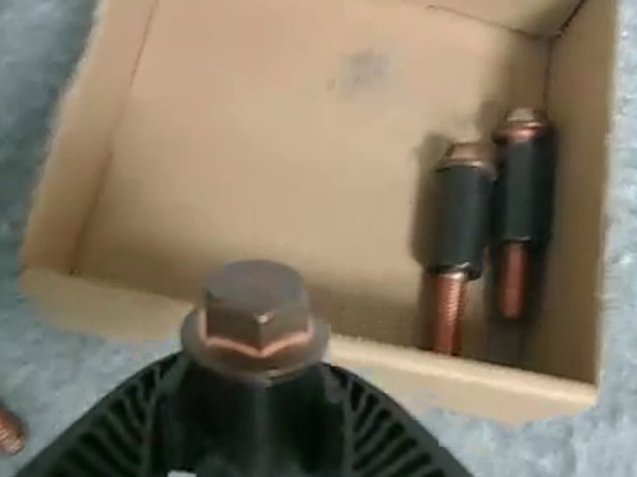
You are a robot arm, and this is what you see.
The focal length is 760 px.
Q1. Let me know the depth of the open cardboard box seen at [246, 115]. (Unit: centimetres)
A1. The camera is 27cm from the open cardboard box seen at [246, 115].

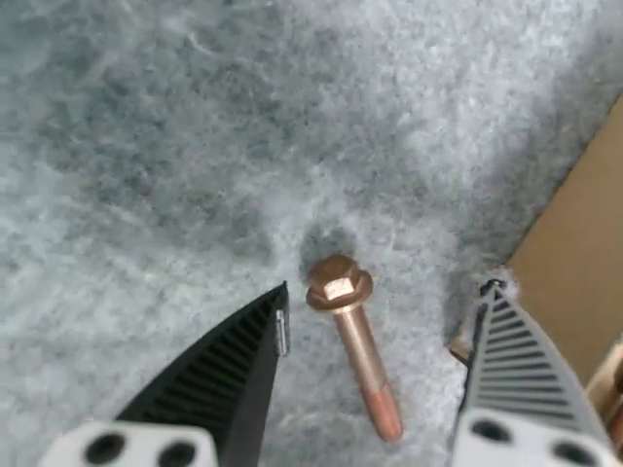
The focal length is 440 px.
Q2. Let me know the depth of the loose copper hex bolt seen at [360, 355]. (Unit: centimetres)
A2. The camera is 14cm from the loose copper hex bolt seen at [360, 355].

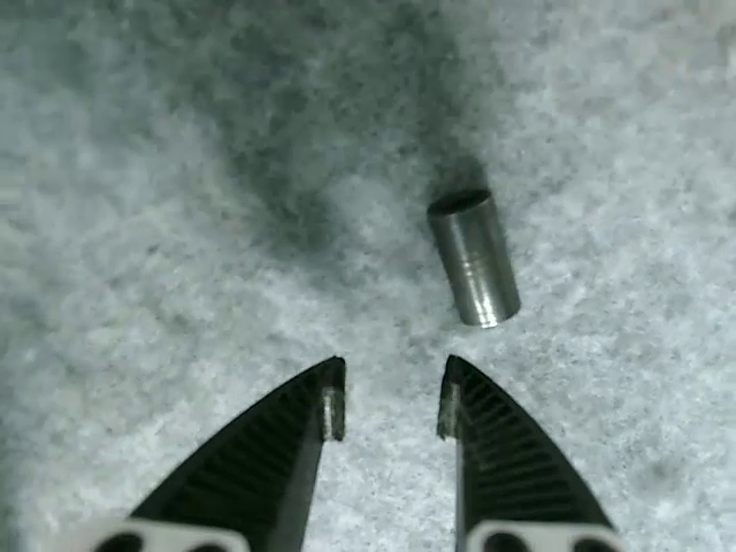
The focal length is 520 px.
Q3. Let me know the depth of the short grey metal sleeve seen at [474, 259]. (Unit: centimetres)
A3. The camera is 13cm from the short grey metal sleeve seen at [474, 259].

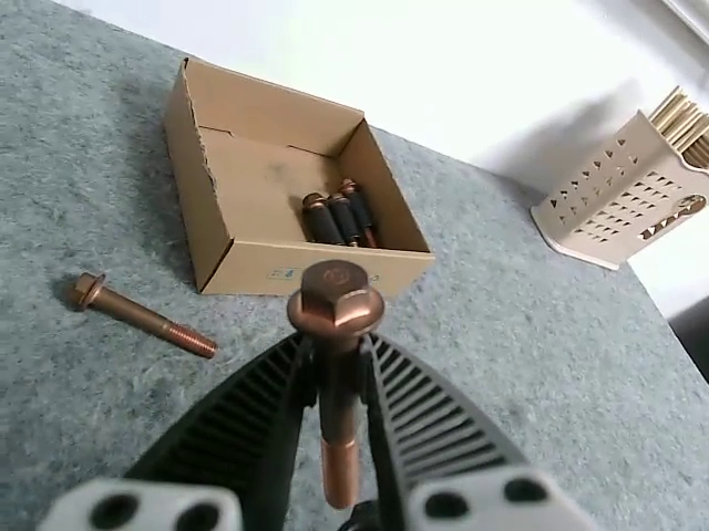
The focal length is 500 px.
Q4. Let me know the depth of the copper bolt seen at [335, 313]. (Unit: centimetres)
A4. The camera is 10cm from the copper bolt seen at [335, 313].

